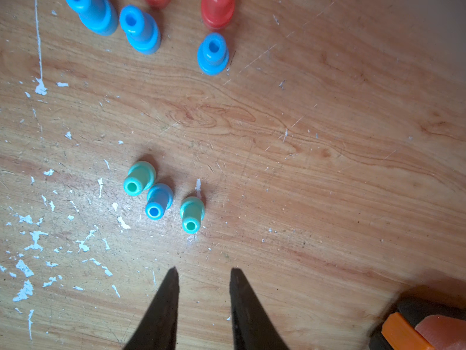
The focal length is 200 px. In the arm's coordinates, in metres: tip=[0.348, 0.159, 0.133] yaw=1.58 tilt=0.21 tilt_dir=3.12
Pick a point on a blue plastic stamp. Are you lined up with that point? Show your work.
Blue plastic stamp: pixel (139, 25)
Going straight down, the gripper lands at: (205, 189)
Gap right in the image ≈ -0.048 m
Gap up in the image ≈ 0.126 m
Image right, in the arm's axes = (cos(yaw), sin(yaw)) = (cos(1.58), sin(1.58)) = (-0.009, 1.000)
Image up, in the arm's axes = (-sin(yaw), cos(yaw)) = (-1.000, -0.009)
Move = gap right · image right + gap up · image up = -0.048 · (-0.009, 1.000) + 0.126 · (-1.000, -0.009) = (-0.126, -0.049) m
Target = tip + move = (0.348, 0.159) + (-0.126, -0.049) = (0.222, 0.110) m
Length of the move = √((-0.126)² + (-0.049)²) = 0.135 m
Lined up (within 0.02 m)? 0.135 ≥ 0.02, so no
